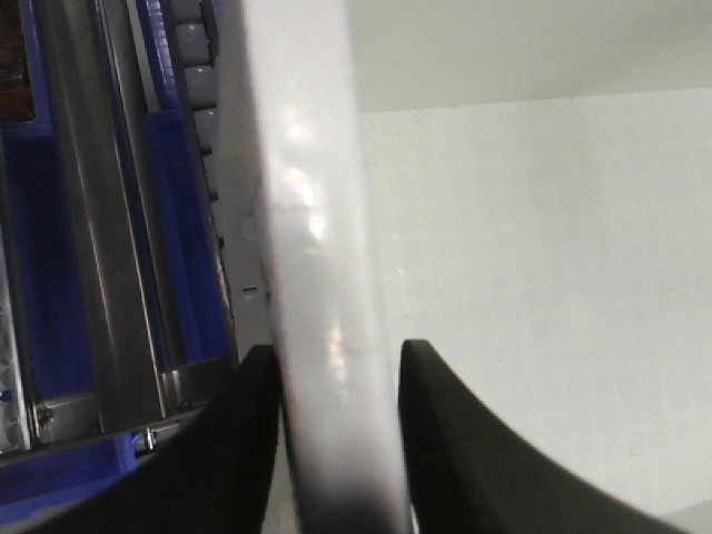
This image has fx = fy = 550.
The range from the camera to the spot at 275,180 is 8.1 centimeters.
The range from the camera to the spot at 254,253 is 32.2 centimeters.
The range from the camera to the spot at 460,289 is 30.5 centimeters.
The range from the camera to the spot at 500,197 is 31.6 centimeters.
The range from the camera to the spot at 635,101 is 34.2 centimeters.
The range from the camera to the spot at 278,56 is 8.2 centimeters.
